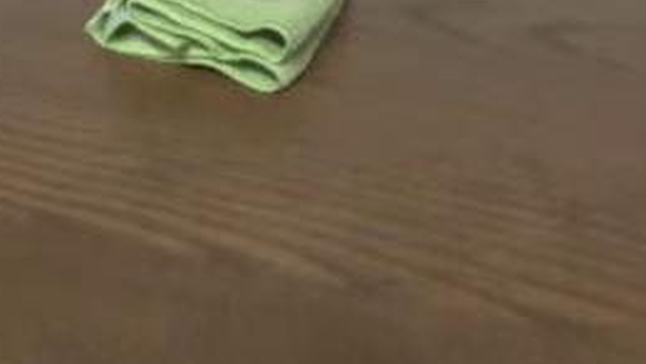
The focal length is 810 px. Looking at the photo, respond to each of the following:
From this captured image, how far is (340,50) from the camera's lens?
47.5 centimetres

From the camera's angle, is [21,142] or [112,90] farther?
[112,90]

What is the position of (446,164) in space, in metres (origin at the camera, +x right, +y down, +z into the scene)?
(0.060, -0.009, 0.400)

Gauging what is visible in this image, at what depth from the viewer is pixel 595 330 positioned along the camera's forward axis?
1.075ft

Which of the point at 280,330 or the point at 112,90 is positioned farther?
the point at 112,90

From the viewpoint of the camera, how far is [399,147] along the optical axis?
16.03 inches

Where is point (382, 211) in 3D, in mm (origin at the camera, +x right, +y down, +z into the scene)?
(26, 13, 369)

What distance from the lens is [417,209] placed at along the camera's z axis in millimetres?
373

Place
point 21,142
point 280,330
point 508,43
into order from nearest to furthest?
point 280,330, point 21,142, point 508,43

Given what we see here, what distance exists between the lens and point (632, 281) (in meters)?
0.352

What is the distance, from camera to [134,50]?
0.446 metres

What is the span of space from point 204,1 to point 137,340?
21.1 cm

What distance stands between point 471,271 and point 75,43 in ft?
0.855

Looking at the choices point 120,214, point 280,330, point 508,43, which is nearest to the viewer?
point 280,330

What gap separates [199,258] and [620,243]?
7.40 inches

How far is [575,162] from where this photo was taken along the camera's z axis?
41.3 cm

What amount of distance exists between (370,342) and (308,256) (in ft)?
0.162

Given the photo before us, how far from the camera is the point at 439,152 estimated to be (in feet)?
1.341

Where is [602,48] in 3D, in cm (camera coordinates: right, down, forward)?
(17.5, -8.5, 50.9)

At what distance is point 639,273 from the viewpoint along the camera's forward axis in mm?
355

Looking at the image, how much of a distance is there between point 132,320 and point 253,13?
196 mm

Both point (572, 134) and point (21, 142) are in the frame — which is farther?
point (572, 134)

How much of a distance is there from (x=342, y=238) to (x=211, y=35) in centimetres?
14.6
